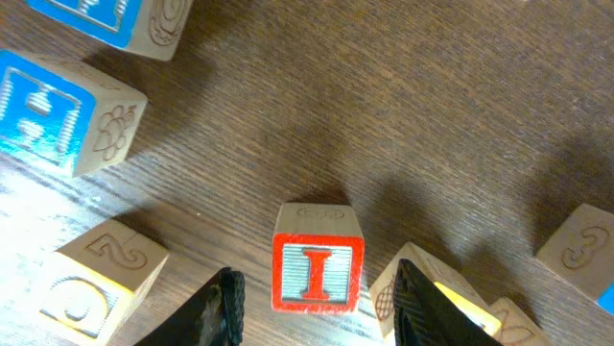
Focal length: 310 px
(1) How far into the scene is pixel (576, 278), counting from the camera?
Solution: I'd say 0.114 m.
(2) How far into the scene is pixel (231, 31), counting from the camera?
Solution: I'd say 0.115 m.
(3) How far into the scene is pixel (256, 72), counting from the camera?
Solution: I'd say 0.118 m.
(4) How far into the scene is pixel (531, 139), counting from the camera?
Solution: I'd say 0.122 m.
(5) How far into the scene is pixel (359, 124), counting from the camera?
Solution: I'd say 0.122 m.
